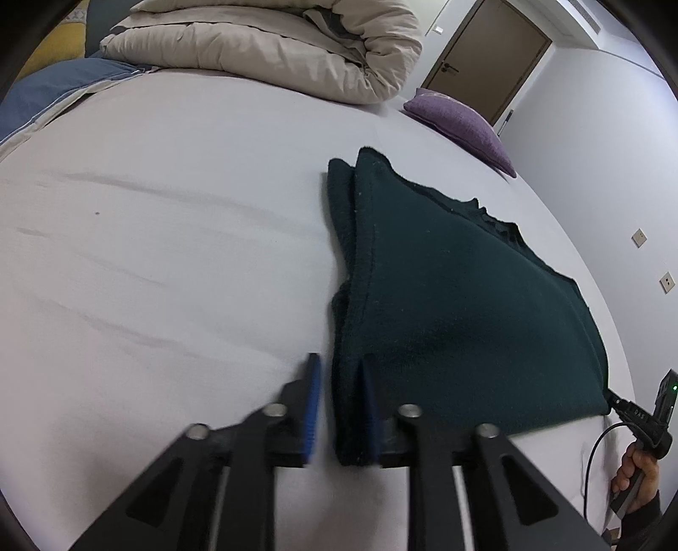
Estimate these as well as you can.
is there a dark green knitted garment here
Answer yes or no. Yes
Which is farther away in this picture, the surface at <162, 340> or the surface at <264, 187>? surface at <264, 187>
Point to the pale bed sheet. <170, 254>
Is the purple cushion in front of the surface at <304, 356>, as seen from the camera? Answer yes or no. No
